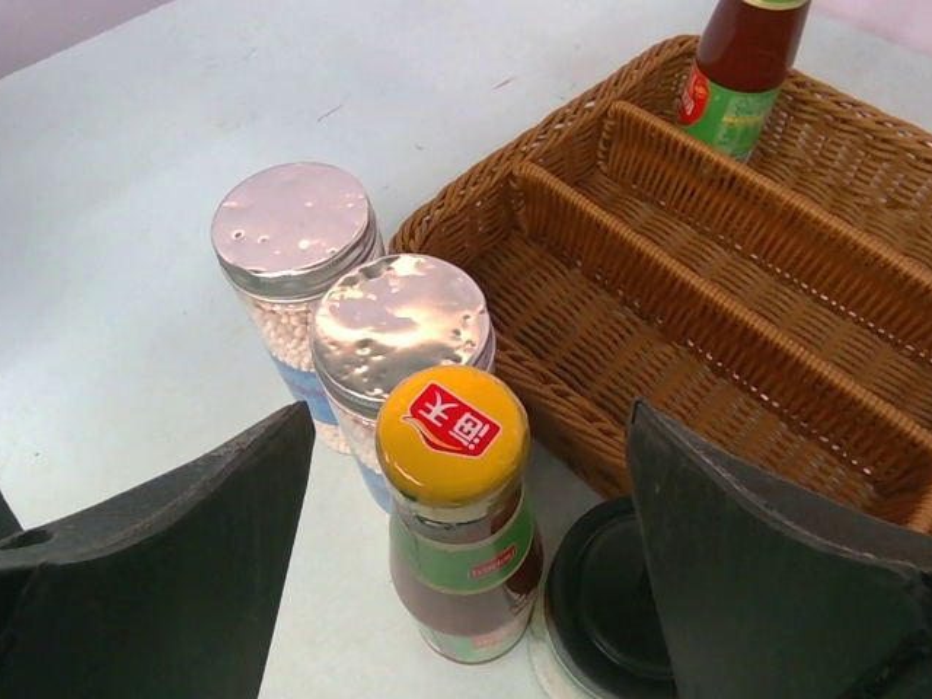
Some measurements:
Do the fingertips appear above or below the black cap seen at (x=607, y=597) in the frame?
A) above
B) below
A)
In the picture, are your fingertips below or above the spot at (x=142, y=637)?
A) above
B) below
A)
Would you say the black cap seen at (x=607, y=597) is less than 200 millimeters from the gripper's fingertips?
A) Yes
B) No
A)
